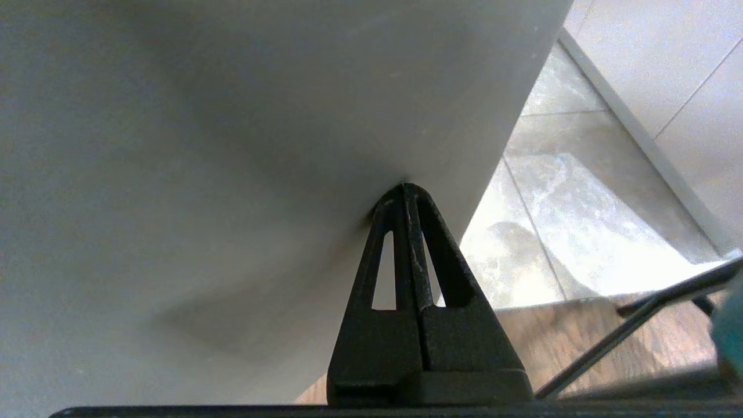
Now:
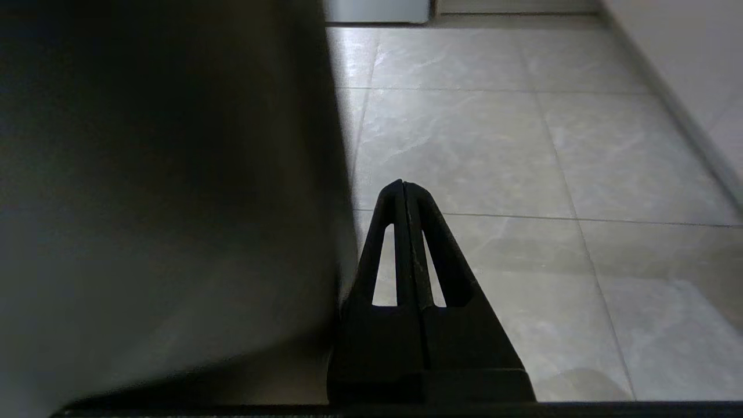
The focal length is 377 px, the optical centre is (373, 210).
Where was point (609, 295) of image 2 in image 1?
[514, 170]
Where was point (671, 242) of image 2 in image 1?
[556, 127]
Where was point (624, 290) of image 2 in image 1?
[525, 165]
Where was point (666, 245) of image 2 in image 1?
[553, 129]
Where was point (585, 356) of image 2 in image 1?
[502, 214]
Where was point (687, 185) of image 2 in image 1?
[565, 84]
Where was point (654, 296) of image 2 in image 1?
[546, 166]
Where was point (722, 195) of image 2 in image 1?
[589, 89]
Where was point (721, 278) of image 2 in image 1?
[590, 147]
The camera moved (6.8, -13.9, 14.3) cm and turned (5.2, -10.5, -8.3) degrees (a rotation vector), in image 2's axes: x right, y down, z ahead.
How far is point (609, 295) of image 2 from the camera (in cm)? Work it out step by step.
In image 1: (514, 170)
Lens distortion: small
Without the rotation = (514, 170) rotated by (-5.2, 10.5, 8.3) degrees = (601, 230)
Parallax in y = 230 - 295 = -65 px
Pixels from centre = 230 - 210 = 20 px
Depth = (focal length * move down - pixels from centre * move ahead) / parallax = (377 * (-13.9) - 20 * 14.3) / (-65) = (-5240.3 - 286) / (-65) = -5526.3 / (-65) = 85.0 cm
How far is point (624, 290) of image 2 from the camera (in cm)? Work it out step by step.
In image 1: (525, 165)
Lens distortion: small
Without the rotation = (525, 165) rotated by (-5.2, 10.5, 8.3) degrees = (615, 226)
Parallax in y = 226 - 290 = -64 px
Pixels from centre = 226 - 210 = 16 px
Depth = (focal length * move down - pixels from centre * move ahead) / parallax = (377 * (-13.9) - 16 * 14.3) / (-64) = (-5240.3 - 228.8) / (-64) = -5469.1 / (-64) = 85.5 cm
